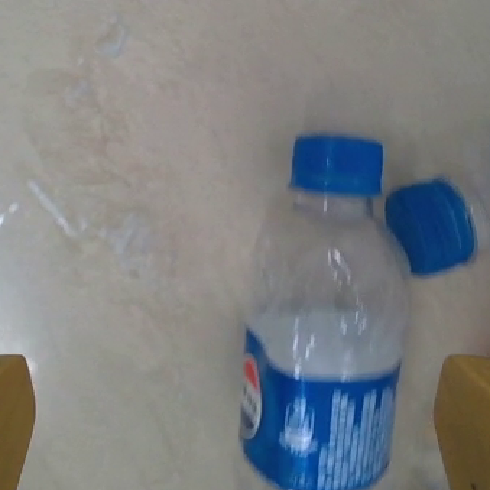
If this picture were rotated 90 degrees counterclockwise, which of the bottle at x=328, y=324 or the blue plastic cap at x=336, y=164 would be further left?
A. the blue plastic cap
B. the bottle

A. the blue plastic cap

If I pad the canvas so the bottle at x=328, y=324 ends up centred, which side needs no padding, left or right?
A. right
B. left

B. left

